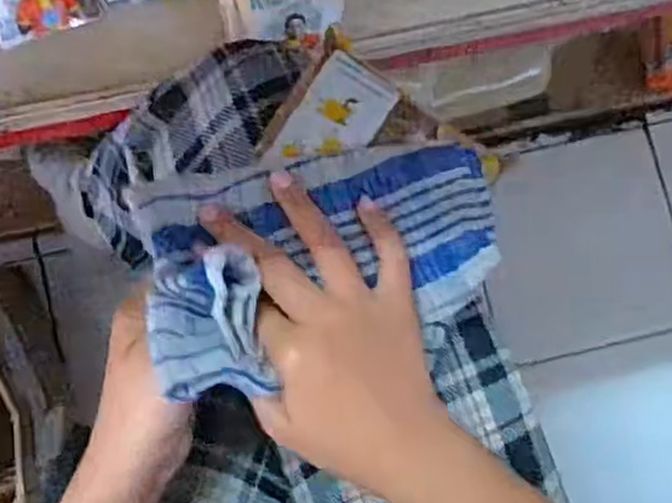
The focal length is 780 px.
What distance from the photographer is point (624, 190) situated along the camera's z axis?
1.212 m

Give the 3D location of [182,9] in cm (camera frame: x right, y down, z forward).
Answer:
(-12.2, -19.2, 61.0)

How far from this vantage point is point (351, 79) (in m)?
0.433

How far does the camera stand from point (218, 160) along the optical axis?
0.453m

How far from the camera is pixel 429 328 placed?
41.1 centimetres

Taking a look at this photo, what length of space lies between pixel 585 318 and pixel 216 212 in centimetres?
101.2

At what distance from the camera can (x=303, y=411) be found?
37.2 centimetres

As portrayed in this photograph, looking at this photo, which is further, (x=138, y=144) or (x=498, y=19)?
(x=498, y=19)

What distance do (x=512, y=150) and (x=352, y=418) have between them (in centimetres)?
86.8

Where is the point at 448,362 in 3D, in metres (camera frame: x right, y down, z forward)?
(0.064, 0.063, 0.448)

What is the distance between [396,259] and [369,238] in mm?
17

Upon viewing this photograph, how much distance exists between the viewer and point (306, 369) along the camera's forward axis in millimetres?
369

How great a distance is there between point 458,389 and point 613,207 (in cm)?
87.5

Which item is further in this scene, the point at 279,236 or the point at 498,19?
the point at 498,19

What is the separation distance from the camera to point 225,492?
479mm

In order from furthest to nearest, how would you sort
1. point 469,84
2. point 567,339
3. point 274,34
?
point 567,339, point 469,84, point 274,34

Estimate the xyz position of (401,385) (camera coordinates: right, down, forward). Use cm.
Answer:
(3.2, 6.6, 38.5)

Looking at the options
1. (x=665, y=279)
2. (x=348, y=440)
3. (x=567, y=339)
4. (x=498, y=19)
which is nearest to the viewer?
(x=348, y=440)

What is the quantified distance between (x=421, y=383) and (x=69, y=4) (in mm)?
376

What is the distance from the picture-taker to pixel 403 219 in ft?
1.328

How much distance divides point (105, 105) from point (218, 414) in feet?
0.831

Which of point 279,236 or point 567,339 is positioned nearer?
point 279,236

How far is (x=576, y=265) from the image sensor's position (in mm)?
1290
